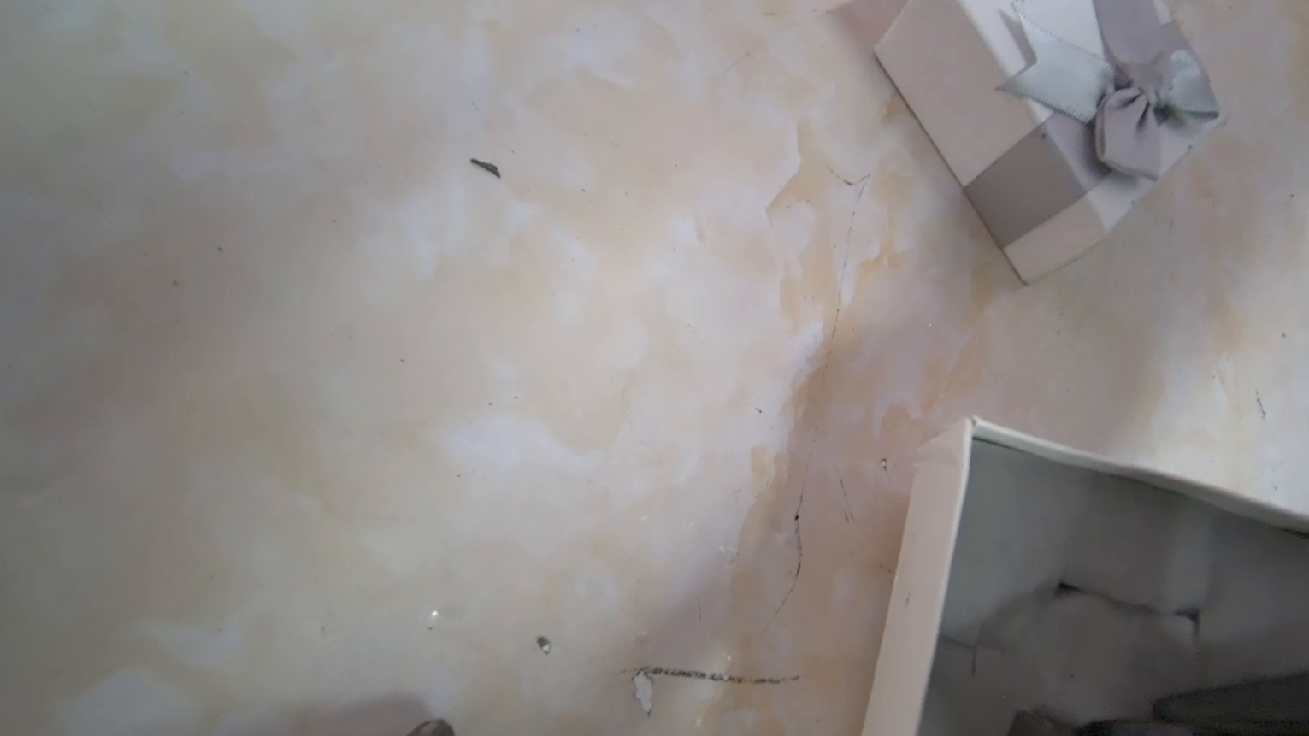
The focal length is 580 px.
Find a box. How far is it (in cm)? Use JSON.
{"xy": [979, 23], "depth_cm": 13.9}
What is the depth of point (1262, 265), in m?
0.204
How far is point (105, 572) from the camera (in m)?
0.089
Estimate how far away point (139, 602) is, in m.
0.090
